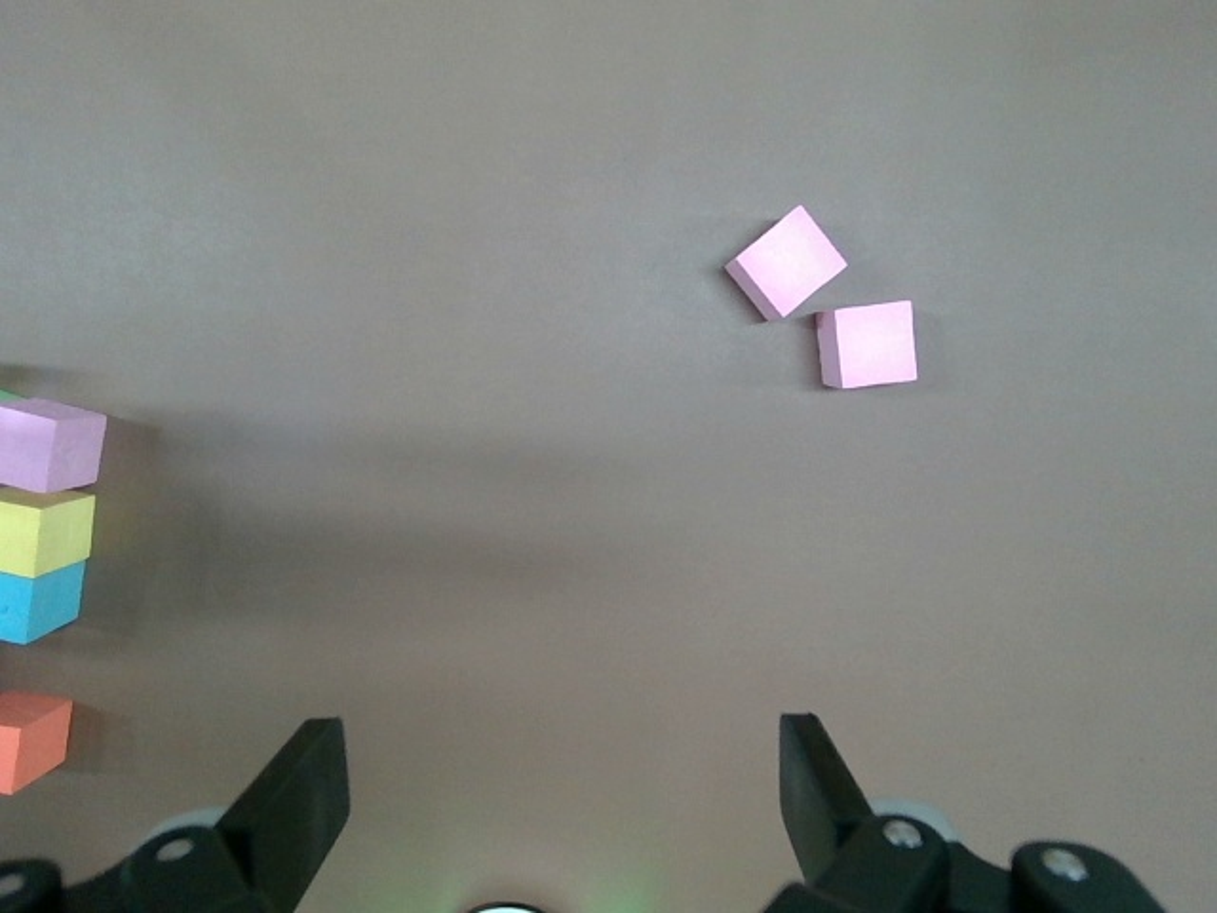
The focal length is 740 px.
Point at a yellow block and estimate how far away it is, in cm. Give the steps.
Position in the image: (44, 527)
Endpoints: (47, 495), (47, 571)
Size in pixels = 571 - 495 = 76 px
True size ≈ 6.5 cm
Depth = focal length × true size / size in pixels = 740 × 6.5 / 76 = 63.3 cm
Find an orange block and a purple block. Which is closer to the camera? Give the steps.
Orange block: pixel (35, 721), depth ≈ 63.9 cm
Purple block: pixel (792, 257), depth ≈ 55.2 cm
Compare the depths: 55.2 < 63.9
Closer to the camera: purple block
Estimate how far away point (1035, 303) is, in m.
0.61
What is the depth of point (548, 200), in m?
0.61
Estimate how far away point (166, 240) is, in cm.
62.1
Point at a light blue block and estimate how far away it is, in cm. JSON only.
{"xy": [35, 603], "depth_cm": 60.9}
